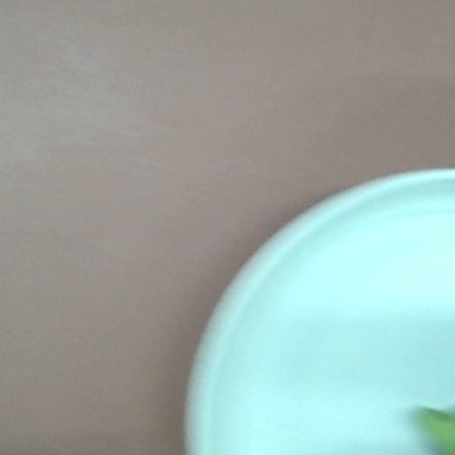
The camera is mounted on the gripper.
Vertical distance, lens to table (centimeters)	29
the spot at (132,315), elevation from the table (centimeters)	0
